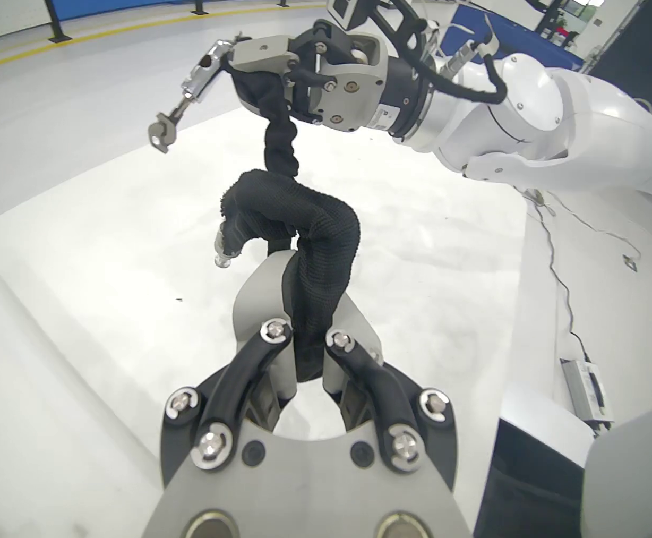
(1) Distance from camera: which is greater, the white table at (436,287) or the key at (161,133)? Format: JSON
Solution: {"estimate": "white table"}
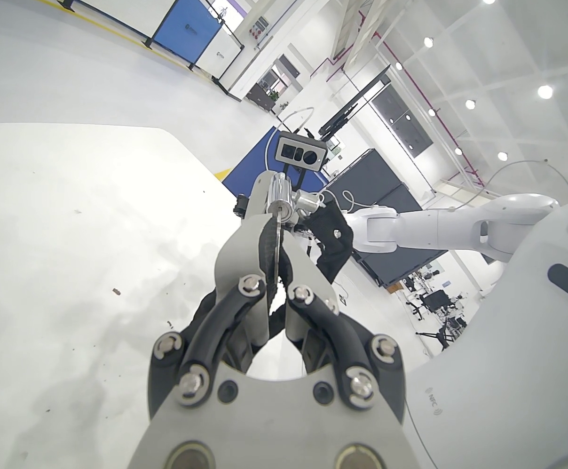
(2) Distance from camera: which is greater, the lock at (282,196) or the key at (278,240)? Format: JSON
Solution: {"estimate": "lock"}
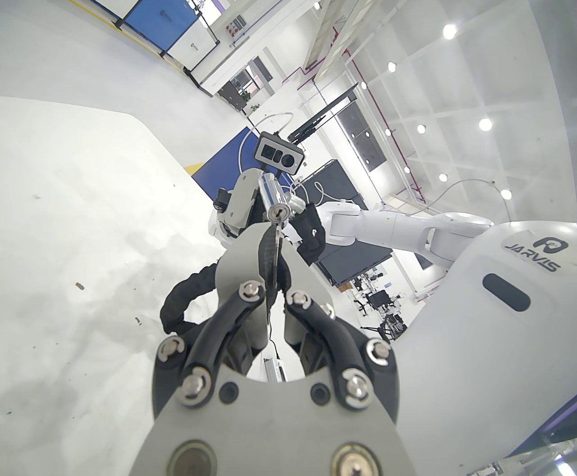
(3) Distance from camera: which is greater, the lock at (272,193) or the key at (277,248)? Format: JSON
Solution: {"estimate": "lock"}
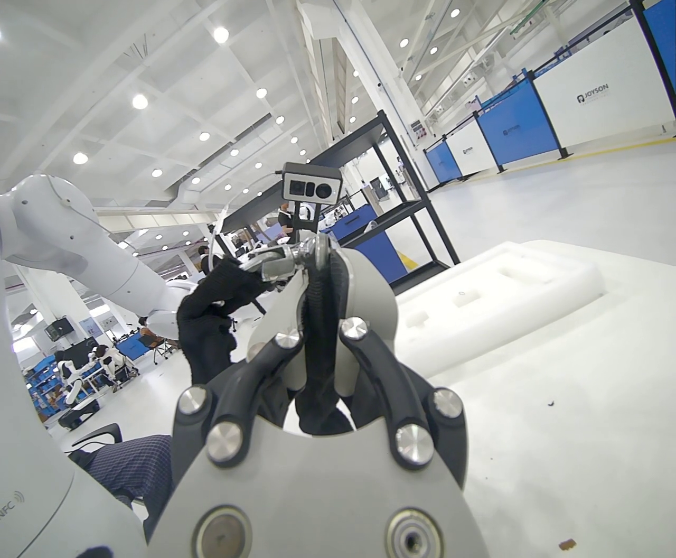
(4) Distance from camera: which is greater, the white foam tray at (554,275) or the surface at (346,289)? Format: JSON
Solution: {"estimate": "white foam tray at (554,275)"}
